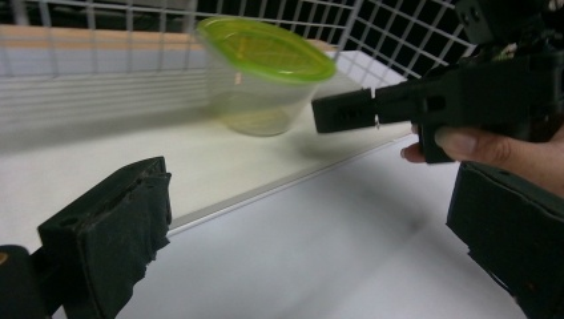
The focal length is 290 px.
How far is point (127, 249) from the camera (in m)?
0.066
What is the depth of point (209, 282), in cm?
15.0
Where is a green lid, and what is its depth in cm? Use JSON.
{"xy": [265, 51], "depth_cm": 24.9}
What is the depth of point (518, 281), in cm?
7.0
